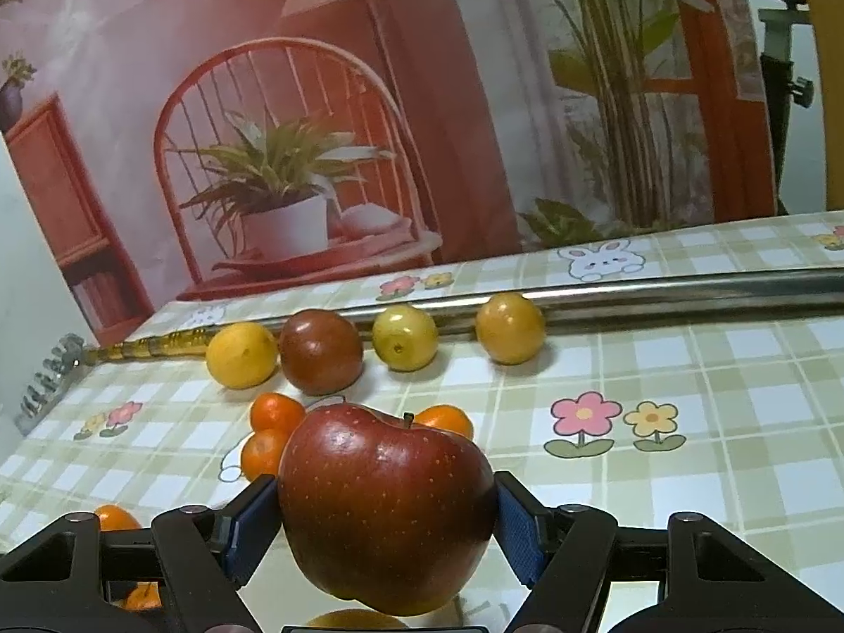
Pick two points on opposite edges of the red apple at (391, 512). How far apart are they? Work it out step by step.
Real size ≈ 5.4 cm
Opposite edges: (276, 477), (488, 543)
Size in the image = √((488 - 276)² + (543 - 477)²) = 222 px
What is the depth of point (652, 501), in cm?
22.2
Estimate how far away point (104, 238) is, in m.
0.841
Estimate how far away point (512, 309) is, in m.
0.334
